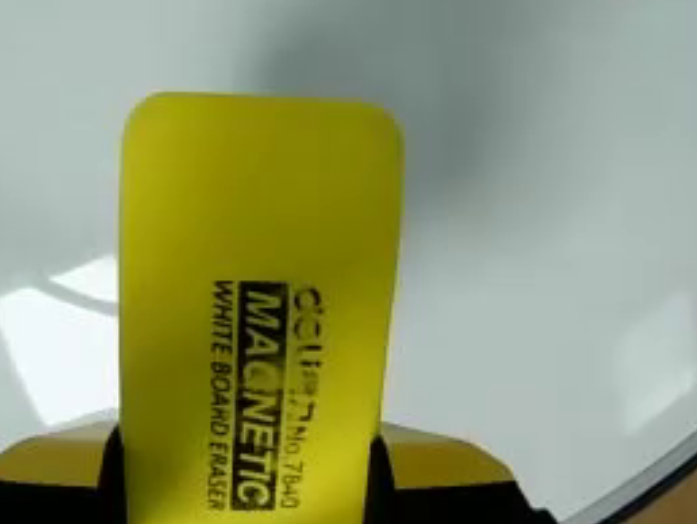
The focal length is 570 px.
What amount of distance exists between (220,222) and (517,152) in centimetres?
16.5

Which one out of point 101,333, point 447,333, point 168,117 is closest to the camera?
point 168,117

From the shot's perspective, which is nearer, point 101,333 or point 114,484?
point 114,484

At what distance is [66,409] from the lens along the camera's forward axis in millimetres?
202

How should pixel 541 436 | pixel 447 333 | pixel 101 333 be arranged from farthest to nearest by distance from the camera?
pixel 541 436 > pixel 447 333 > pixel 101 333

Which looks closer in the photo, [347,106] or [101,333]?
[347,106]

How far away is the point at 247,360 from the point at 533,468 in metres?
0.213

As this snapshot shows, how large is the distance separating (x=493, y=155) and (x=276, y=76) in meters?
0.091

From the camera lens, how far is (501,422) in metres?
0.246

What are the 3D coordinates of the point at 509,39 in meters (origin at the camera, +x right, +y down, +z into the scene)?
(0.069, -0.088, 0.216)

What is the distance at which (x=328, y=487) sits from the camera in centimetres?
10.2

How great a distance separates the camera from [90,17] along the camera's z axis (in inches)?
7.02

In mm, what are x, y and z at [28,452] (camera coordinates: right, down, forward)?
(-54, 35, 84)

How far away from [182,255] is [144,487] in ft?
0.146

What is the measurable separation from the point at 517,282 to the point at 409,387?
62 mm

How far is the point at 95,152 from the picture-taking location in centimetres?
18.8

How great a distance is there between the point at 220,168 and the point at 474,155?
0.150m

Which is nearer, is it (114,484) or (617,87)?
(114,484)

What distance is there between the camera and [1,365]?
19.4cm

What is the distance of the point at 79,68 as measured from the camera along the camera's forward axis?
181 mm

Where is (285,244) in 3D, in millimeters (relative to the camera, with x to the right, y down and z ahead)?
(-11, -3, 95)

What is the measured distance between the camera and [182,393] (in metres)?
0.093

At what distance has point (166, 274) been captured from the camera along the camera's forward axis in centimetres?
9.0
